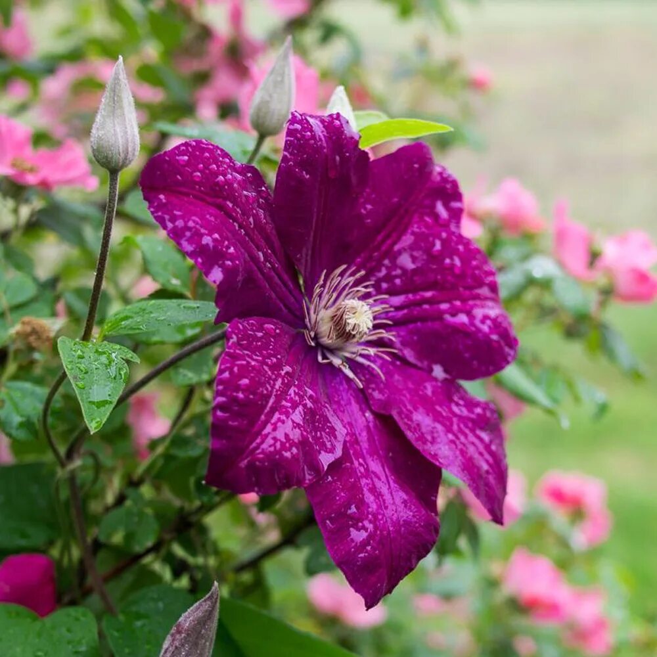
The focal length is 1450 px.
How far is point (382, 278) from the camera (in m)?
0.47
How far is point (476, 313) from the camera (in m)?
0.47
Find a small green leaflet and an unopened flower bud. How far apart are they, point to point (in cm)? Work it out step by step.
Small green leaflet: at (158, 316), depth ~ 40.0 cm
Unopened flower bud: at (116, 125), depth ~ 39.9 cm
Difference in the image plane ~ 5.4 cm
Depth difference = 40.0 - 39.9 = 0.1 cm
Total distance = sqrt(difference in the image plane**2 + depth difference**2) = sqrt(5.4**2 + 0.1**2) = 5.4 cm
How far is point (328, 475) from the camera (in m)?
0.40
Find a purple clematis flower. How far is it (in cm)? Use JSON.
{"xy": [345, 338], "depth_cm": 44.3}
